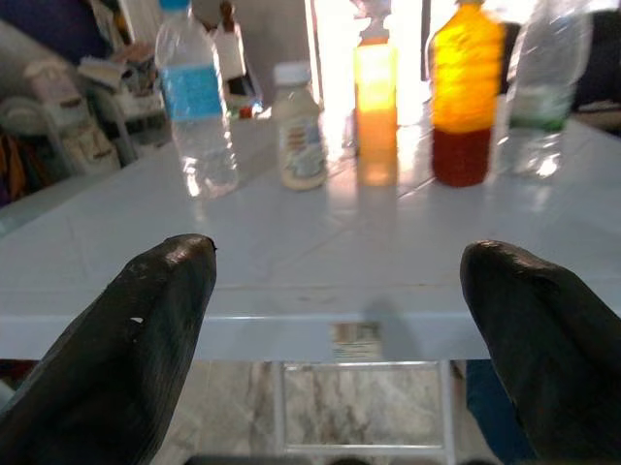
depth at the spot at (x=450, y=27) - 38.2 centimetres
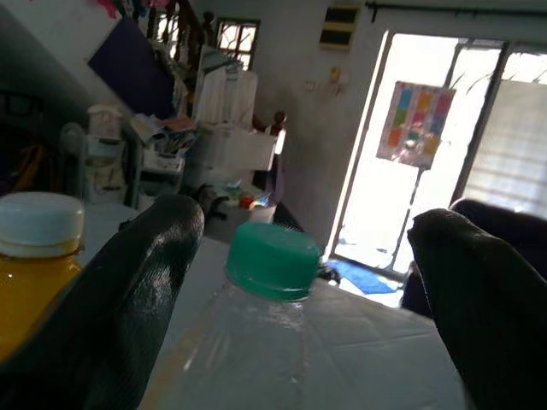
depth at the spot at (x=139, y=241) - 6.9 centimetres
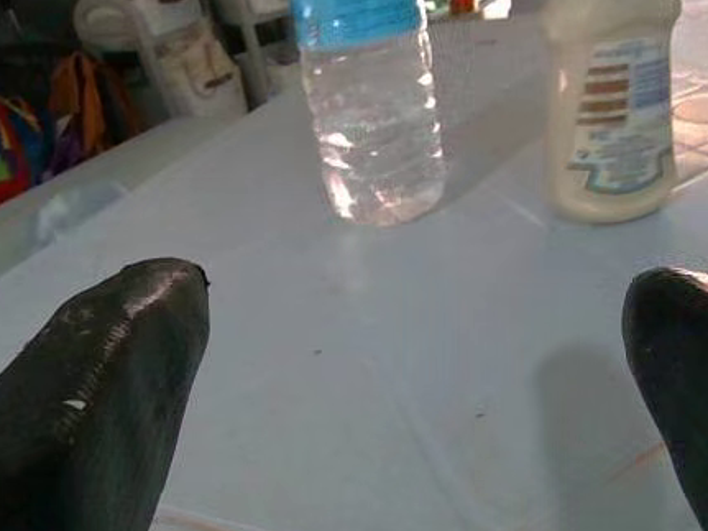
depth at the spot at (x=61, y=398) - 6.5 centimetres
